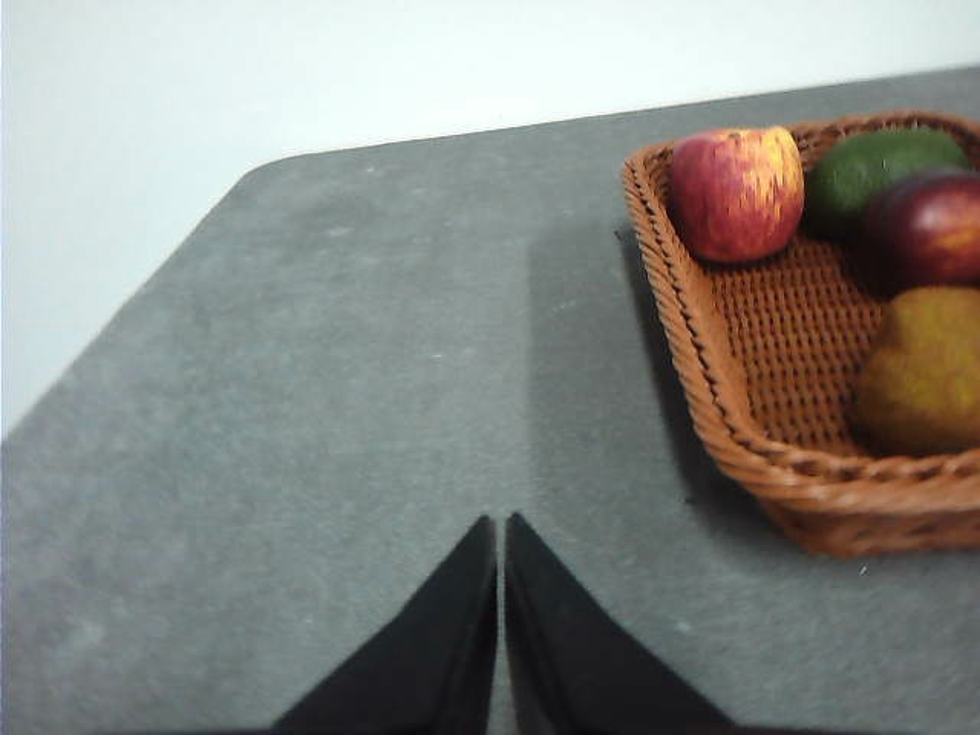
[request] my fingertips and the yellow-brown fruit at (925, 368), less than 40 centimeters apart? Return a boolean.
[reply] True
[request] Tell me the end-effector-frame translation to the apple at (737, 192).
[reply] Right by 11.8 centimeters, up by 3.1 centimeters and forward by 25.6 centimeters
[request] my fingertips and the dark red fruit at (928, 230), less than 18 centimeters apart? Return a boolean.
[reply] False
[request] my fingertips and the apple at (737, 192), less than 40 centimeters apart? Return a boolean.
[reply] True
